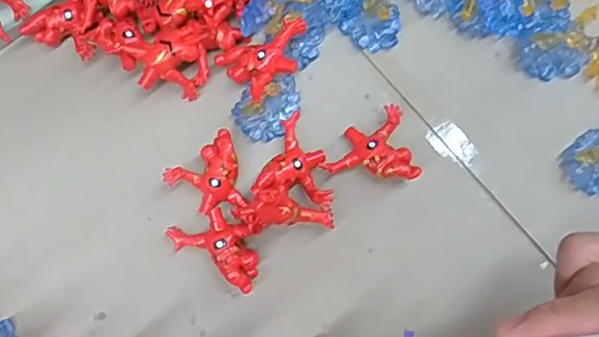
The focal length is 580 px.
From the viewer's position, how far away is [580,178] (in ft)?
0.990

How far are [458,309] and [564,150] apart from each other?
0.329 ft

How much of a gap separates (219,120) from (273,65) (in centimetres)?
4.2

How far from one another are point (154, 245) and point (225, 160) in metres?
0.057

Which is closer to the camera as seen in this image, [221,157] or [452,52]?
[221,157]

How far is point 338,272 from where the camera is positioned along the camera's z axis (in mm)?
292

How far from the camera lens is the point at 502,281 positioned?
293 mm

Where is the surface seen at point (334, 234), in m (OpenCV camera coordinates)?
(0.018, 0.033, 0.295)

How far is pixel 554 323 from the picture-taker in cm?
19.7

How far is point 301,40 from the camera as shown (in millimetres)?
312

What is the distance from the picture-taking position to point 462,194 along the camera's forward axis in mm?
302

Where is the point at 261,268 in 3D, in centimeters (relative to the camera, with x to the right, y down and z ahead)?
(-1.9, 5.0, 29.2)

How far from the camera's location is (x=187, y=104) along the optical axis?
0.308m

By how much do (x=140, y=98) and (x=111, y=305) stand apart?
10.9cm

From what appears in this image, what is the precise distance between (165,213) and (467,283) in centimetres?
15.5

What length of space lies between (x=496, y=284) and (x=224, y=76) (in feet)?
0.572

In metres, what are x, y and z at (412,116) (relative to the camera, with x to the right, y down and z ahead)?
(0.059, -0.028, 0.308)

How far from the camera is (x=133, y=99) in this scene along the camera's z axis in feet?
1.007

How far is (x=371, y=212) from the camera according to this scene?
0.978 feet
